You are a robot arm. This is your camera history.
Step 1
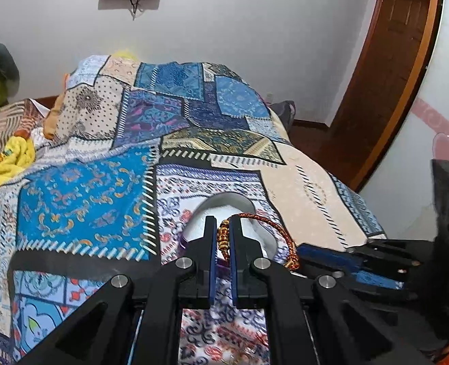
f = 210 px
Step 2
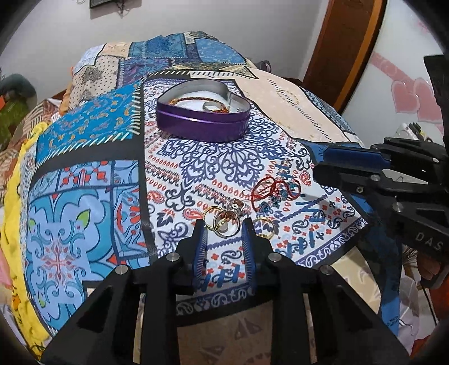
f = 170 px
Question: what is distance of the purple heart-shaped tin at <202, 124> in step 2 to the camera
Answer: 156 millimetres.

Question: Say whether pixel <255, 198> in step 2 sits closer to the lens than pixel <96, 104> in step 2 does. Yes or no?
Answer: Yes.

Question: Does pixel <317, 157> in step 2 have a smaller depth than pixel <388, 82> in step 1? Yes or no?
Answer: Yes.

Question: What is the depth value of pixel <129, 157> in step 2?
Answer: 155 millimetres.

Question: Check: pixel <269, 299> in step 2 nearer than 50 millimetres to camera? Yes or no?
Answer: No.

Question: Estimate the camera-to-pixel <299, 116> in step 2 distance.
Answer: 260 millimetres.

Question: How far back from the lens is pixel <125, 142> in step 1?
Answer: 434 millimetres.

